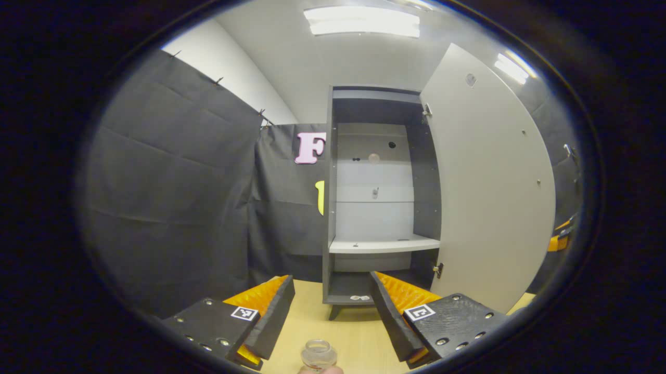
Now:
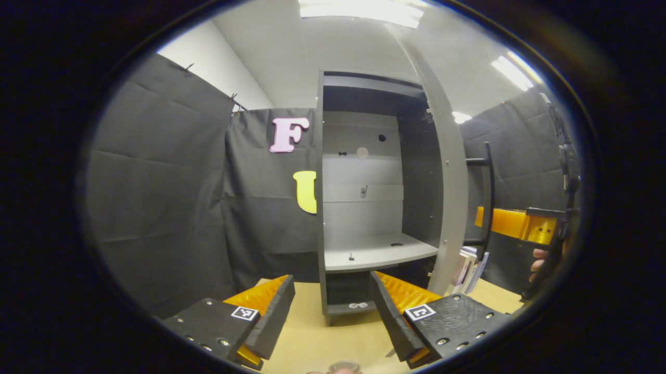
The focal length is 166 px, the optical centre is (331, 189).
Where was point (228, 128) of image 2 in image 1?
[258, 140]
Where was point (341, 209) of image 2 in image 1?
[353, 208]
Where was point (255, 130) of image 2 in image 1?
[282, 143]
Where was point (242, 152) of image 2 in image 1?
[270, 162]
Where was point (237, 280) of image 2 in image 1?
[251, 276]
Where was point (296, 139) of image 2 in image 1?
[319, 152]
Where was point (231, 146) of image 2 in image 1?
[260, 156]
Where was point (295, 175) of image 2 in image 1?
[317, 184]
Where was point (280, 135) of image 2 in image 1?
[304, 148]
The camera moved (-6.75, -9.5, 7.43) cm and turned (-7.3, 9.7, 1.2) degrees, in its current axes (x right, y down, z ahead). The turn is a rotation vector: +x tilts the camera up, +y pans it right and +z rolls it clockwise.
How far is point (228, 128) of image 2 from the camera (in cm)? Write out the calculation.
In image 1: (258, 140)
Lens distortion: too large to triangulate
Estimated depth ≈ 106.3 cm
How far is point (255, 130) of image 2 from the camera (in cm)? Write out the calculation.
In image 1: (282, 143)
Lens distortion: too large to triangulate
Estimated depth ≈ 112.3 cm
